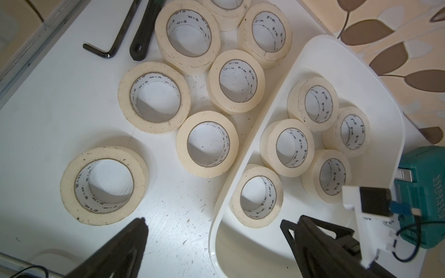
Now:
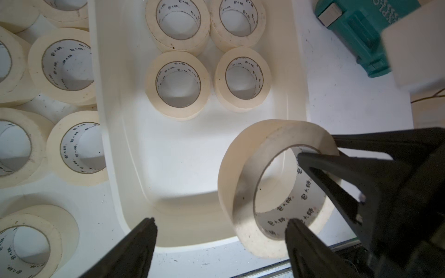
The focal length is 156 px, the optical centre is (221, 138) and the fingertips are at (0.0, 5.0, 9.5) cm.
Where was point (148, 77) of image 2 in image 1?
[277, 127]
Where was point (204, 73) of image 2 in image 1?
[312, 153]
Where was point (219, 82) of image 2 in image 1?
[316, 166]
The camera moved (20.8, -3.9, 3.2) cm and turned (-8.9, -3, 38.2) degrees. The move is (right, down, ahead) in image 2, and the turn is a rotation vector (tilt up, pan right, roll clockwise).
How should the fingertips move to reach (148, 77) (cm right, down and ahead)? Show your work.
Same point in image 1: (277, 127)
Lens distortion: small
With the camera's turn undone = (277, 127) rotated by (8.9, 3, -38.2) degrees = (260, 66)
Shift in x = 260 - 148 = 112 px
Pixels from centre = 260 - 221 = 39 px
Depth = (focal length * move right - pixels from centre * move ahead) / shift = (156 * 20.8 - 39 * 3.2) / 112 = (3244.8 - 124.8) / 112 = 3120 / 112 = 27.9 cm
Right of the camera ≈ -13.2 cm
Down from the camera ≈ -10.2 cm
From the fingertips = (right, down, depth) - fingertips = (-13.2, -10.2, 27.9) - (0.0, 5.0, 9.5) = (-13.2, -15.2, 18.4) cm
Would closing now pinch that exact spot? no
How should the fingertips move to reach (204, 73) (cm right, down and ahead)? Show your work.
Same point in image 1: (312, 153)
Lens distortion: small
With the camera's turn undone = (312, 153) rotated by (8.9, 3, -38.2) degrees = (306, 65)
Shift in x = 306 - 204 = 102 px
Pixels from centre = 306 - 221 = 85 px
Depth = (focal length * move right - pixels from centre * move ahead) / shift = (156 * 20.8 - 85 * 3.2) / 102 = (3244.8 - 272) / 102 = 2972.8 / 102 = 29.1 cm
Right of the camera ≈ -3.2 cm
Down from the camera ≈ -11.3 cm
From the fingertips = (right, down, depth) - fingertips = (-3.2, -11.3, 29.1) - (0.0, 5.0, 9.5) = (-3.2, -16.3, 19.6) cm
Would closing now pinch that exact spot? no
